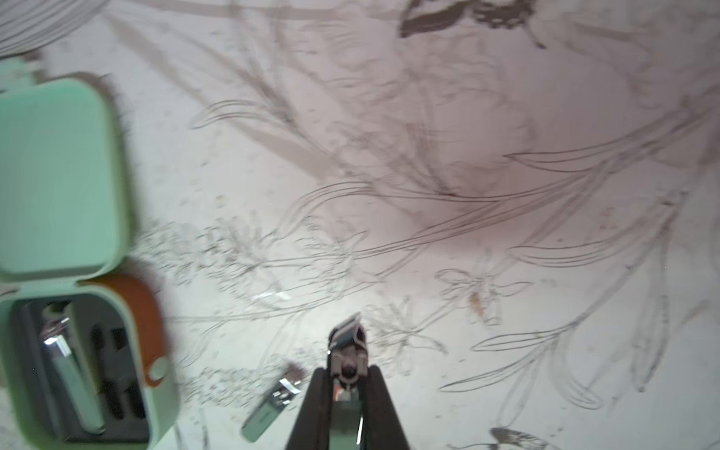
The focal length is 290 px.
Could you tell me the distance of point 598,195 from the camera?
146mm

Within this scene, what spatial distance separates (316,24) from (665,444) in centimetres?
27.4

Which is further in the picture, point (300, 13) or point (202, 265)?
point (202, 265)

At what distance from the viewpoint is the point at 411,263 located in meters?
0.16

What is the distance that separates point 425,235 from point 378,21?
0.10m

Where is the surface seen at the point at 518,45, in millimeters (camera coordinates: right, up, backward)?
(75, 80, -139)

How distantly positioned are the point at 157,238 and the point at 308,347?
0.364 feet

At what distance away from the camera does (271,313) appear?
171mm

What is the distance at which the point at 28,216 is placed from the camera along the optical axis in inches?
6.92

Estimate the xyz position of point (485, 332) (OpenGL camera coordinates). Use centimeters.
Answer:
(6.8, -5.5, -16.1)

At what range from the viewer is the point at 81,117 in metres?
0.16

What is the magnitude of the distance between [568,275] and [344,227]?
117mm

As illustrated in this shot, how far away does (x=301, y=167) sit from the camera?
15.6 centimetres

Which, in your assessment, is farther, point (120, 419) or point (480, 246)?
point (120, 419)

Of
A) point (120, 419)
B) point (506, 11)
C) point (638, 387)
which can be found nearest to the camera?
point (506, 11)

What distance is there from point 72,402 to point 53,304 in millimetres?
64

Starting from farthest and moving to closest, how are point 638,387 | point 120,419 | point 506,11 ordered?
point 120,419
point 638,387
point 506,11

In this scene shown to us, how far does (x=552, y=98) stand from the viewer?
0.463 feet

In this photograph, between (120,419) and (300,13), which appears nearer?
(300,13)

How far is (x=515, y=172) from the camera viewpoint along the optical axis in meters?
0.15

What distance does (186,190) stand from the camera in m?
0.16

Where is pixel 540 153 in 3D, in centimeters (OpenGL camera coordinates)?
(8.8, 3.3, -14.5)

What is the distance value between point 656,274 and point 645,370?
0.05 m
